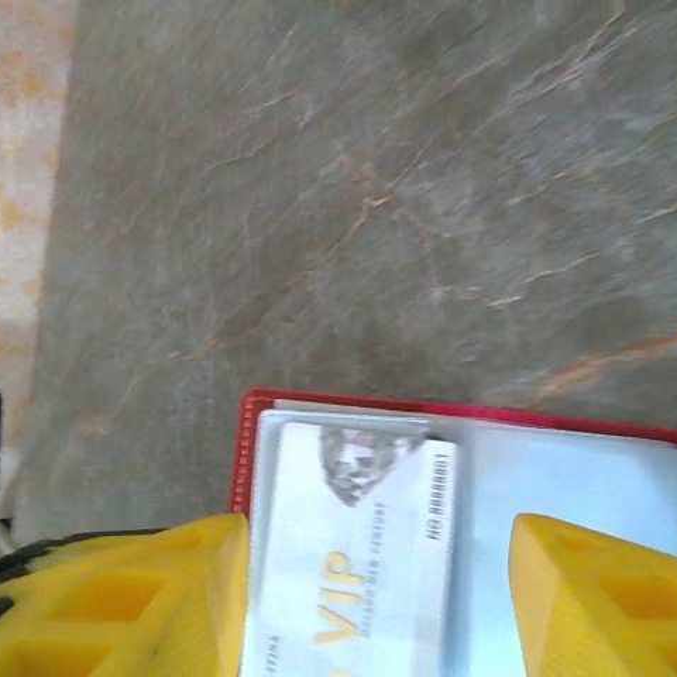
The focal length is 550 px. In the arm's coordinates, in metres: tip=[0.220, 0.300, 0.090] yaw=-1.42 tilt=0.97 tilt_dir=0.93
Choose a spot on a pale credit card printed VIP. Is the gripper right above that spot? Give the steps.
Pale credit card printed VIP: pixel (353, 593)
Where the gripper would land: (565, 505)
Error right in the picture: about -0.055 m
Error up in the picture: about -0.027 m
Picture right, in the arm's axes = (cos(yaw), sin(yaw)) = (cos(-1.42), sin(-1.42)) = (0.150, -0.989)
Picture up, in the arm's axes = (-sin(yaw), cos(yaw)) = (0.989, 0.150)
Move = error right * picture right + error up * picture up = -0.055 * (0.150, -0.989) + (-0.027) * (0.989, 0.150) = (-0.035, 0.050) m
Target = tip + move = (0.220, 0.300) + (-0.035, 0.050) = (0.185, 0.350) m
Distance to move = sqrt((-0.035)^2 + 0.050^2) = 0.061 m
Lined up (within 0.02 m)? 0.061 >= 0.02, so no
